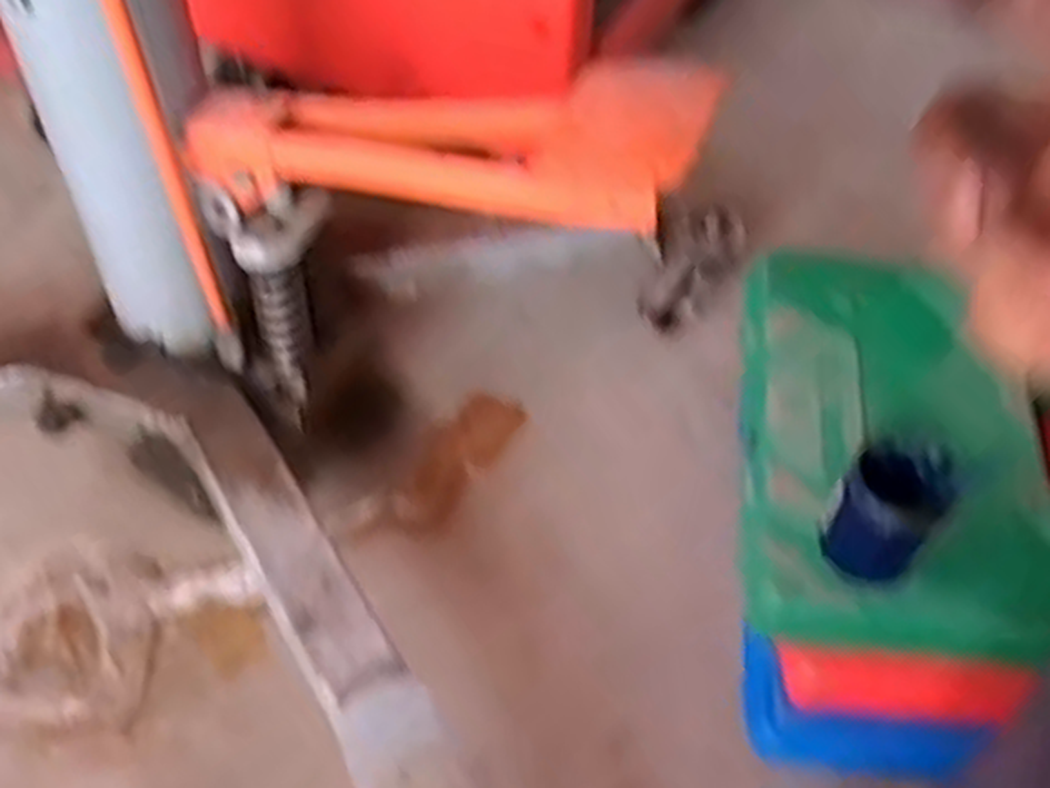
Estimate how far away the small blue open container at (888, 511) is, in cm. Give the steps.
Opposite edges: (933, 446), (843, 574)
Real span: about 8.8 cm
Apparent span = sqrt((933 - 843)^2 + (574 - 446)^2) = 156 px
Focal length: about 1120 px
Depth = focal length * real span / apparent span = 1120 * 8.8 / 156 = 63.2 cm
